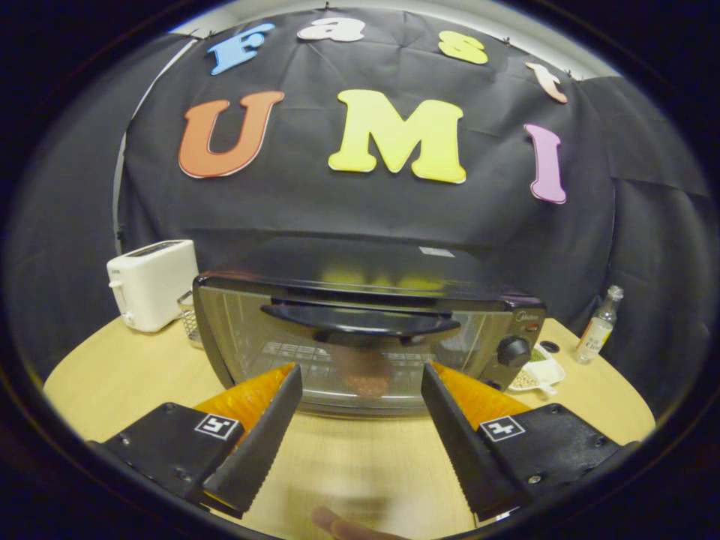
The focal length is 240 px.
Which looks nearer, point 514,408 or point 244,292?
point 514,408

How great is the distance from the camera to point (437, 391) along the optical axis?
105 mm

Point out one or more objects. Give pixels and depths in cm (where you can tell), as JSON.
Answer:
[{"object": "smooth white plastic toaster", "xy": [151, 283]}, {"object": "pale wooden round table", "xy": [127, 367]}, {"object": "small wire basket", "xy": [189, 319]}, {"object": "long curved black handle", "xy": [364, 319], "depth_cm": 17.7}, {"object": "food", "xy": [366, 379]}, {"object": "round black knob", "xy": [514, 351], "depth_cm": 18.1}]

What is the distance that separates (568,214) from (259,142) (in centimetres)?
95.3

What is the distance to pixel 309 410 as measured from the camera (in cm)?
24.4

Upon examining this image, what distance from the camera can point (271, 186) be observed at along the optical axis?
0.537m

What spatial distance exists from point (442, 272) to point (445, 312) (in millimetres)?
77

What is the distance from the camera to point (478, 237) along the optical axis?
577 millimetres

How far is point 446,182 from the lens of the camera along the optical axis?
0.544 metres

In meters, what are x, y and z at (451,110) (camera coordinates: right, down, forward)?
(0.251, -0.518, 0.494)

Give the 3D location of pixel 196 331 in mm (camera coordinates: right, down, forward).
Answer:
(-301, 128, 355)

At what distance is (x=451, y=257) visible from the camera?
0.325 meters

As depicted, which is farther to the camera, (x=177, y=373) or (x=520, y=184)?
(x=520, y=184)

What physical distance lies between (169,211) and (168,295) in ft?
1.095

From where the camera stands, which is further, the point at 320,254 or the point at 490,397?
the point at 320,254

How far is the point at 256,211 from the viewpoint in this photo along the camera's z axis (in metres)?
0.548

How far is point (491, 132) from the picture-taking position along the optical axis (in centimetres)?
50.3

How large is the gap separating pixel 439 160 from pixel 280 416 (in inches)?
25.29
